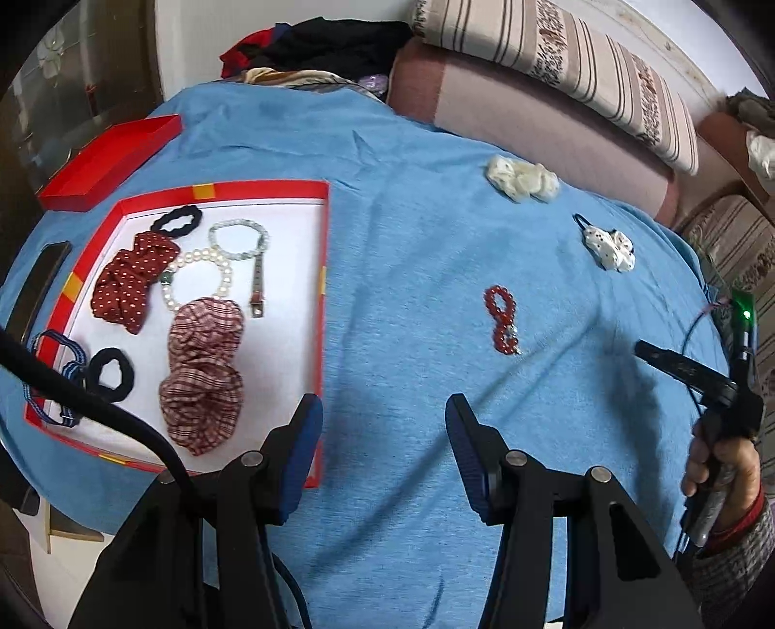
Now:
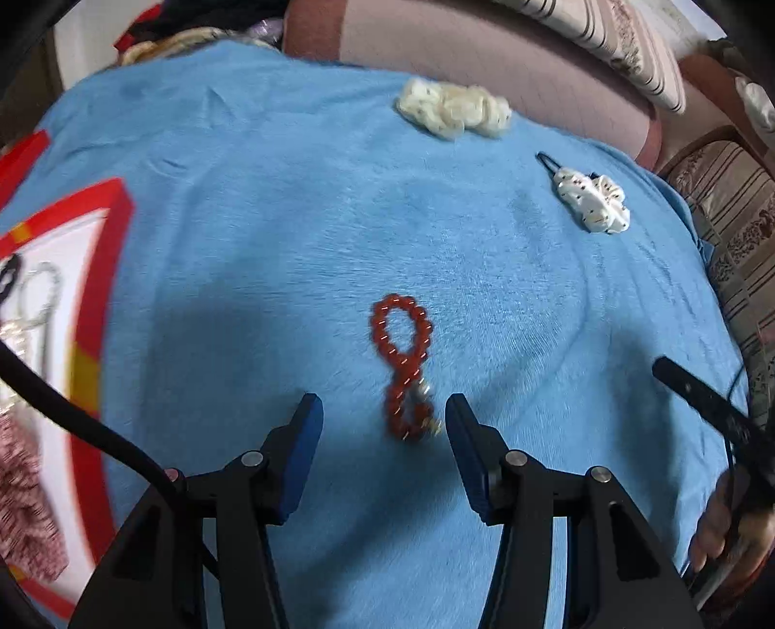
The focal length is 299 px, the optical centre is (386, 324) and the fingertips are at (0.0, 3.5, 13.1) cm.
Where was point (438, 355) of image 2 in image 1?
[518, 319]
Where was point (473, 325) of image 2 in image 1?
[535, 309]
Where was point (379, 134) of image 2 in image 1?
[479, 195]
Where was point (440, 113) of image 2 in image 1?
[514, 183]
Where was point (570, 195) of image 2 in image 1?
[593, 244]
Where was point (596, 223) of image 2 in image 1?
[610, 264]
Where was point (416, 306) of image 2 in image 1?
[507, 293]
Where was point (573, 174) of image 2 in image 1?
[596, 230]
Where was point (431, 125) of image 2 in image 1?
[508, 191]
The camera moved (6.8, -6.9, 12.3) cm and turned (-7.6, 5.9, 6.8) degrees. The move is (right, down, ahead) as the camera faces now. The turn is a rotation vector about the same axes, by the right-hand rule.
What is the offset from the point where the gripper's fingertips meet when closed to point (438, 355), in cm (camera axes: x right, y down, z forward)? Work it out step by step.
In image 1: (518, 319)
Lens distortion: small
Corrected for the turn = (518, 319) rotated by (7.6, -5.9, -6.8) degrees = (481, 267)
Parallax in y = 267 − 355 = -88 px
Pixels from centre = 267 − 324 = -57 px
Depth = (focal length × move down − pixels from centre × move ahead) ÷ parallax = (299 × (-6.9) − (-57) × 12.3) ÷ (-88) = (-2063.1 − (-701.1)) ÷ (-88) = -1362 ÷ (-88) = 15.5 cm
Right of the camera = (x − centre x) × depth ÷ focal length = (438 − 386) × 15.5 ÷ 299 = 2.7 cm
Down from the camera = (y − centre y) × depth ÷ focal length = (355 − 324) × 15.5 ÷ 299 = 1.6 cm
From the fingertips = (right, down, depth) − fingertips = (2.7, 1.6, 15.5) − (0.0, 3.5, 13.1) = (2.7, -1.9, 2.4) cm
Is that point where the fingertips would close? no
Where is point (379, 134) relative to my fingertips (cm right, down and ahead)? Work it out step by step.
In image 1: (479, 195)
Lens distortion: too large to triangulate
Depth ≈ 21.2 cm
Right of the camera ≈ -0.6 cm
Down from the camera ≈ -15.8 cm
From the fingertips = (right, down, depth) − fingertips = (-0.6, -15.8, 21.2) − (0.0, 3.5, 13.1) = (-0.6, -19.3, 8.1) cm
Is that point where the fingertips would close? no
